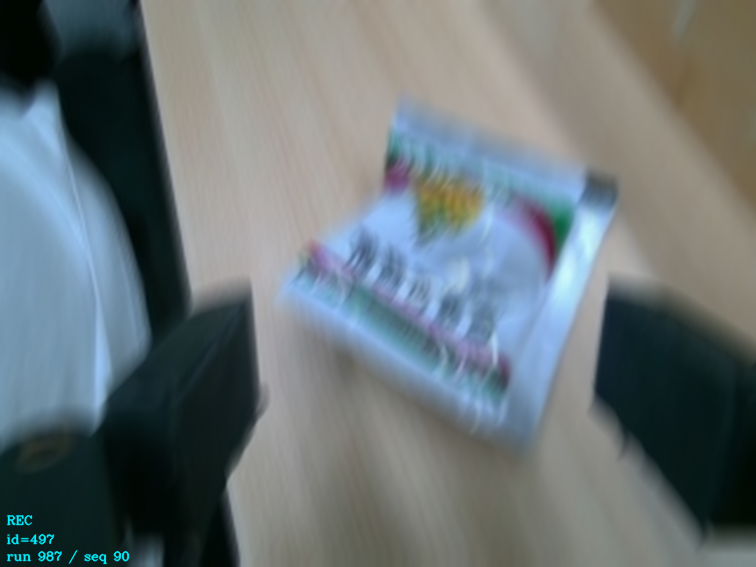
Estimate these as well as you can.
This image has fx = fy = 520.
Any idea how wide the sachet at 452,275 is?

Probably around 6.6 centimeters.

